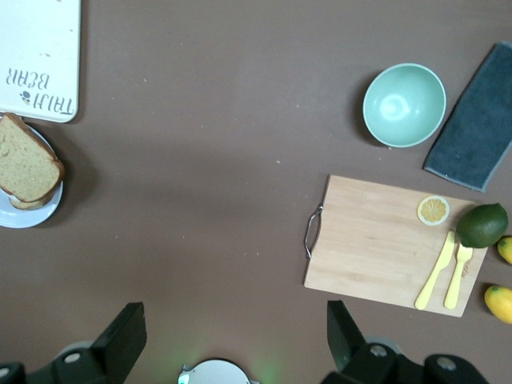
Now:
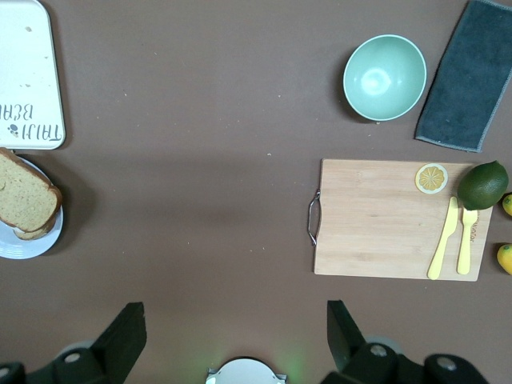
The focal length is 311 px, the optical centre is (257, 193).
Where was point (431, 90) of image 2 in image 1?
[446, 124]
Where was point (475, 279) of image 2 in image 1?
[460, 315]
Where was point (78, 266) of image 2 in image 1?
[68, 243]
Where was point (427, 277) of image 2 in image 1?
[414, 306]
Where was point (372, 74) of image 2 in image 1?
[392, 100]
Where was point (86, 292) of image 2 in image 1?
[72, 270]
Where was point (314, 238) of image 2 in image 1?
[309, 251]
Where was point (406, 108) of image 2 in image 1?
[419, 138]
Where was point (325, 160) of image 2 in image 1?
[332, 176]
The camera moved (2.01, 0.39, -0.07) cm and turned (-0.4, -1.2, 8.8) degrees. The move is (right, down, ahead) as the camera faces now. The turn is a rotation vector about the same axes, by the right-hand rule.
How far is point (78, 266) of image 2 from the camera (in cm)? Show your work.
Match in image 1: (68, 243)
Lens distortion: small
Without the rotation = (68, 243) rotated by (0.4, 1.2, -8.8) degrees = (87, 268)
Parallax in x = 87 - 78 = 9 px, too small to triangulate
Depth by eye ~ 66.9 cm
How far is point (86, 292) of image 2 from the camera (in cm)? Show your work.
Match in image 1: (72, 270)
Lens distortion: small
Without the rotation = (72, 270) rotated by (0.4, 1.2, -8.8) degrees = (95, 293)
Parallax in x = 95 - 86 = 9 px, too small to triangulate
Depth by eye ~ 68.3 cm
